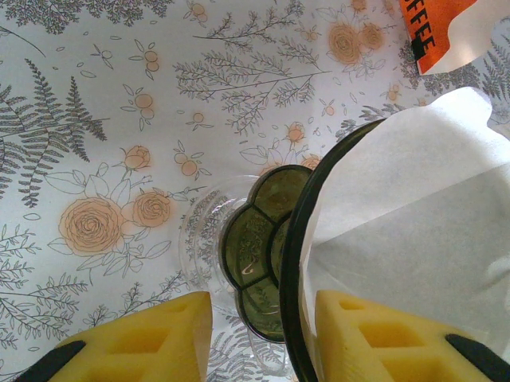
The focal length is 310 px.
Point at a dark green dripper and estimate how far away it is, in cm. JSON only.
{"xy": [253, 239], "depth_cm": 15.4}
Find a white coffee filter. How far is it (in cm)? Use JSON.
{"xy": [414, 215], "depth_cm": 13.2}
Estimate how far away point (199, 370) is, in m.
0.078
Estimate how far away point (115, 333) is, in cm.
6.7
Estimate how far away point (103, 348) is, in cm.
6.1
